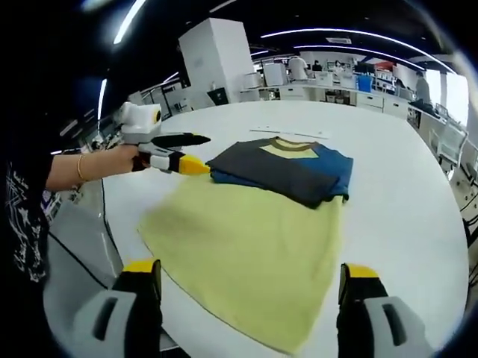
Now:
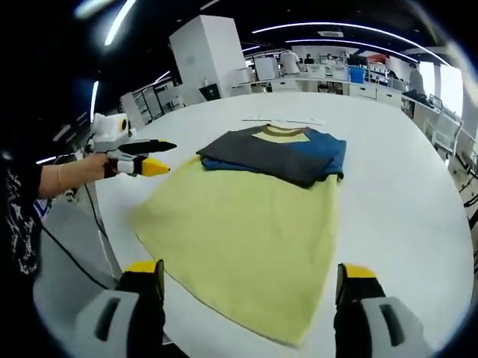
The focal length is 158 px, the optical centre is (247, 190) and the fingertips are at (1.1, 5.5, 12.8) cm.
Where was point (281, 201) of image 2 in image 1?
[288, 220]
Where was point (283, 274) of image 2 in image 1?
[286, 289]
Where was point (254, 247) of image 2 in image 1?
[260, 263]
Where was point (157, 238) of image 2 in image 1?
[165, 246]
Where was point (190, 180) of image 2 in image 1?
[198, 191]
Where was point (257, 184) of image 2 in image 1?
[265, 201]
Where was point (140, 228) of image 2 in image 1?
[147, 235]
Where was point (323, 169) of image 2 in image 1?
[330, 190]
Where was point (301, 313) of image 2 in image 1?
[301, 325]
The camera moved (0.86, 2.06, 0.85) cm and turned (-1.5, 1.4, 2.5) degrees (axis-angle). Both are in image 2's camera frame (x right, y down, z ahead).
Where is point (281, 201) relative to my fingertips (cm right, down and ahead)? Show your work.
In image 1: (288, 220)
Lens distortion: small
Corrected for the turn = (288, 220) rotated by (1.5, -1.4, -2.5) degrees = (285, 214)
Disparity in y = 214 − 201 = 13 px
Pixels from centre = 214 − 190 = 24 px
Depth = (focal length × move down − pixels from centre × move ahead) ÷ disparity = (158 × 2.06 − 24 × 0.85) ÷ 13 = (325.48 − 20.4) ÷ 13 = 305.08 ÷ 13 = 23.5 cm
Right of the camera ≈ 5.2 cm
Down from the camera ≈ 1.7 cm
From the fingertips = (right, down, depth) − fingertips = (5.2, 1.7, 23.5) − (1.1, 5.5, 12.8) = (4.1, -3.8, 10.7) cm
Between the fingers? no
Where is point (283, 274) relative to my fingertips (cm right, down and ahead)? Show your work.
In image 1: (286, 289)
Lens distortion: too large to triangulate
Estimated depth ≈ 14.9 cm
Right of the camera ≈ 3.9 cm
Down from the camera ≈ 9.0 cm
From the fingertips = (right, down, depth) − fingertips = (3.9, 9.0, 14.9) − (1.1, 5.5, 12.8) = (2.8, 3.5, 2.1) cm
Between the fingers? no
